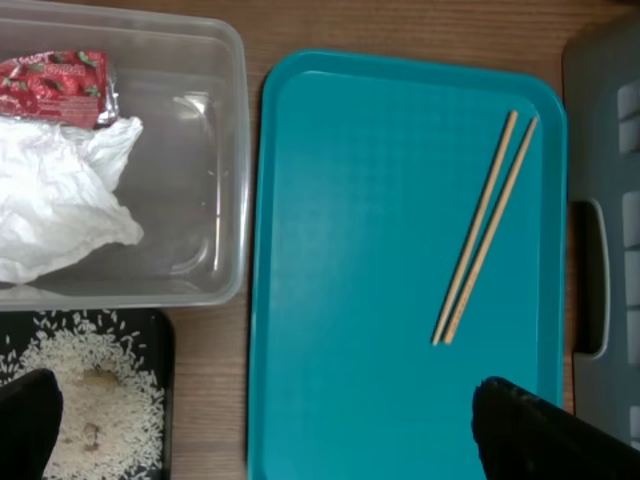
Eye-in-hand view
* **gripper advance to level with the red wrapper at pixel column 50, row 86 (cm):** 26.7
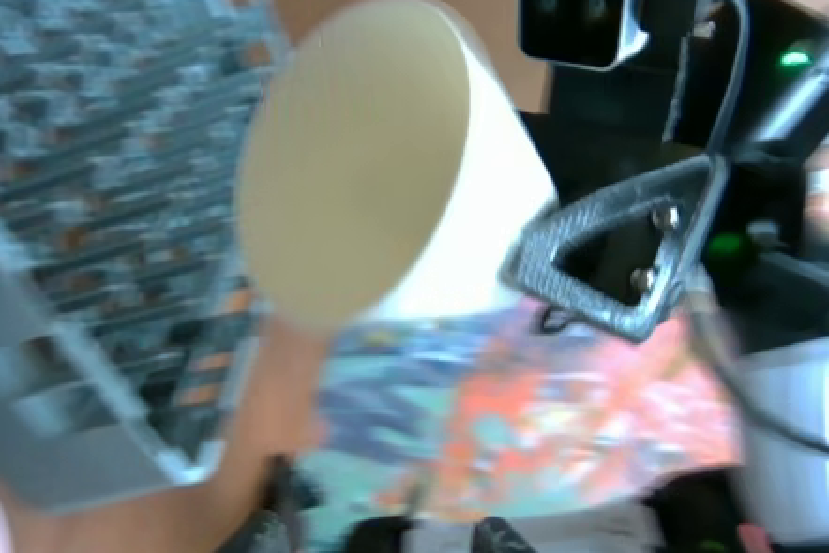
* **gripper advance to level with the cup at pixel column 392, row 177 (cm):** 7.2
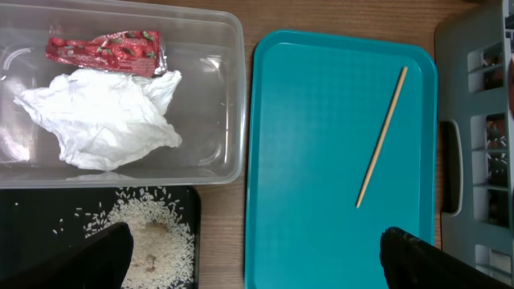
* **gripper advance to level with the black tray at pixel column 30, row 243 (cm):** 17.1
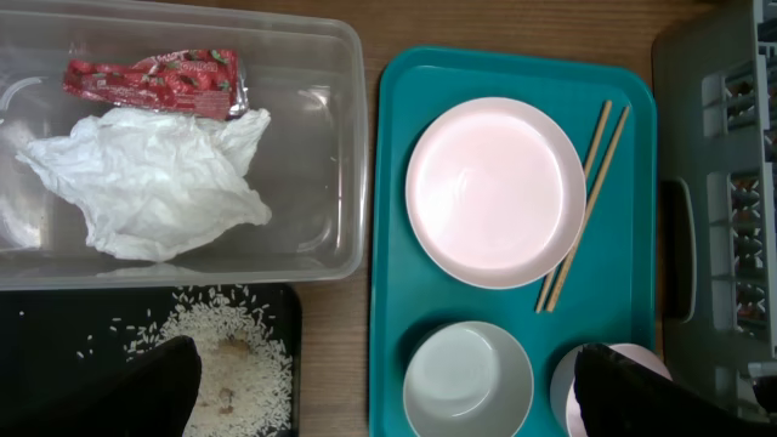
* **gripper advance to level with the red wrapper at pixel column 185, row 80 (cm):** 26.7
